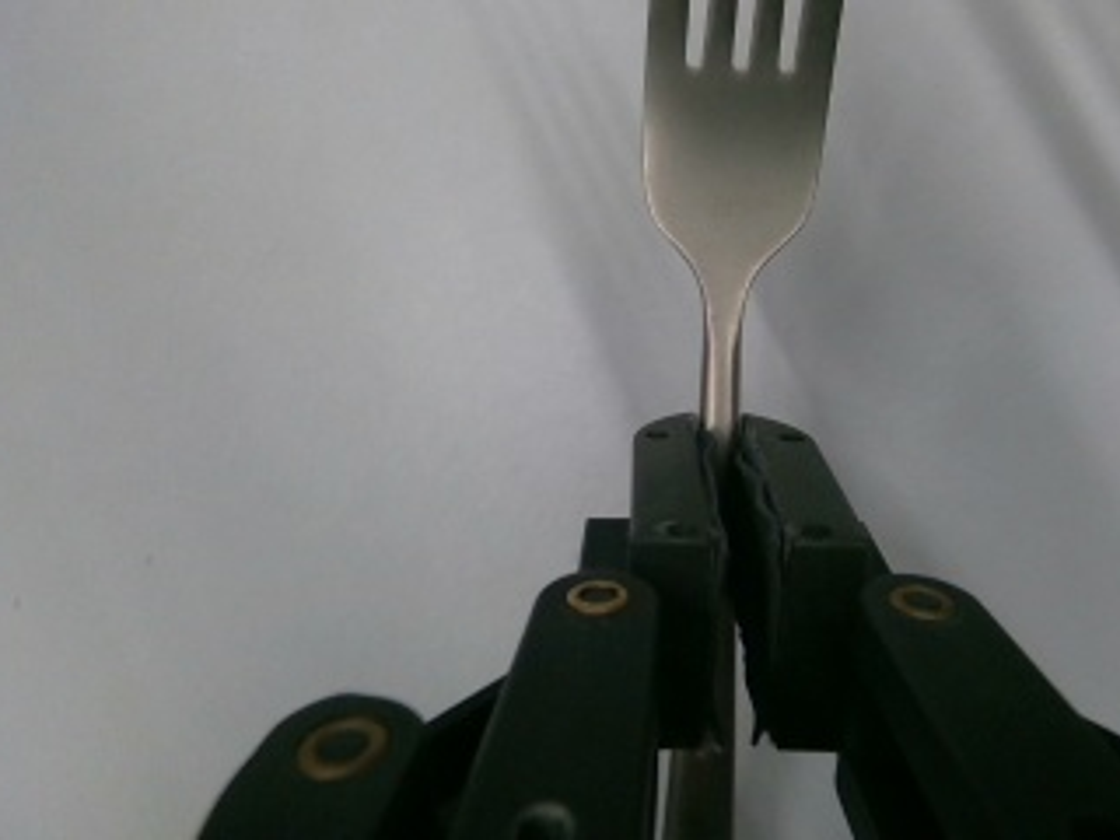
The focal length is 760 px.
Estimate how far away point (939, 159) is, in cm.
13.6
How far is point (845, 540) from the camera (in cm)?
7.4
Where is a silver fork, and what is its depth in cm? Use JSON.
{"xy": [736, 120], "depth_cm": 7.9}
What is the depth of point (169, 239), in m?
0.138
